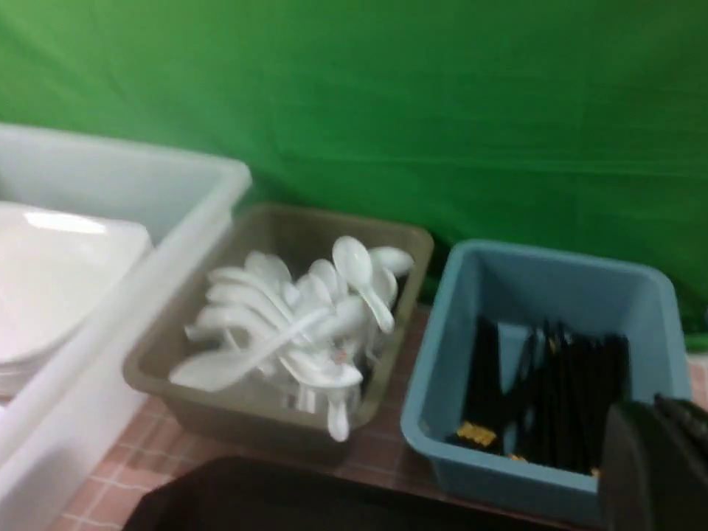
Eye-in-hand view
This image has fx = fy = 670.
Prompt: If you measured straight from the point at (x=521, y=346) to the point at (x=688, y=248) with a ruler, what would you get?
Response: 7.8 inches

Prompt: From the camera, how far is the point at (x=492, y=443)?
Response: 24.0 inches

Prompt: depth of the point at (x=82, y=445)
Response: 23.7 inches

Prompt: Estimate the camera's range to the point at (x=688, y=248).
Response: 26.0 inches

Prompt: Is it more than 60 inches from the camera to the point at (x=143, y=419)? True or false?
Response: false

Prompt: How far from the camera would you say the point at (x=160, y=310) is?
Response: 25.5 inches

